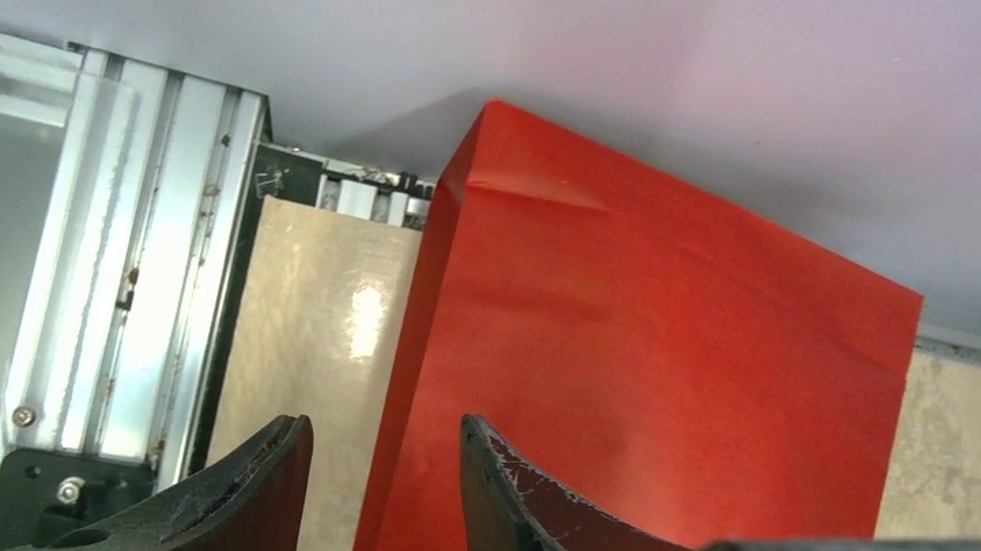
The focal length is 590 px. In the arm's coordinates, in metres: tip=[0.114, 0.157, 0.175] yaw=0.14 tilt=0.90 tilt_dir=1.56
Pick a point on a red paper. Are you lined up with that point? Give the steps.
Red paper: pixel (674, 347)
Spot straight below the gripper: (337, 389)
Offset right in the picture ≈ 0.139 m
Offset up in the picture ≈ 0.022 m
Picture right, in the arm's axes = (cos(yaw), sin(yaw)) = (cos(0.14), sin(0.14)) = (0.990, 0.140)
Picture up, in the arm's axes = (-sin(yaw), cos(yaw)) = (-0.140, 0.990)
Move = offset right × picture right + offset up × picture up = 0.139 × (0.990, 0.140) + 0.022 × (-0.140, 0.990) = (0.135, 0.041) m
Goal = tip + move = (0.114, 0.157) + (0.135, 0.041) = (0.249, 0.198) m
Distance to move = √(0.135² + 0.041²) = 0.141 m
Lined up (within 0.02 m)? 0.141 ≥ 0.02, so no
